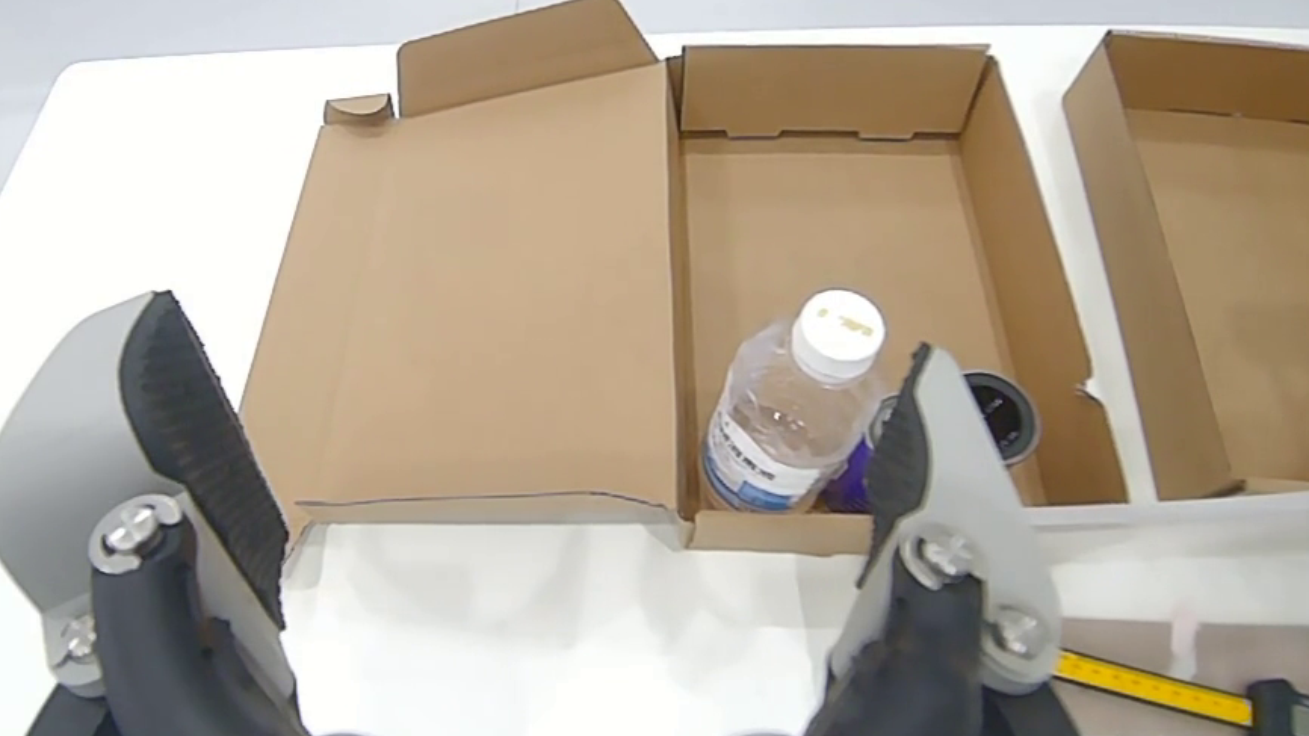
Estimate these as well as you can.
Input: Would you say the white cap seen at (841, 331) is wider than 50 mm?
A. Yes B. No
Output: B
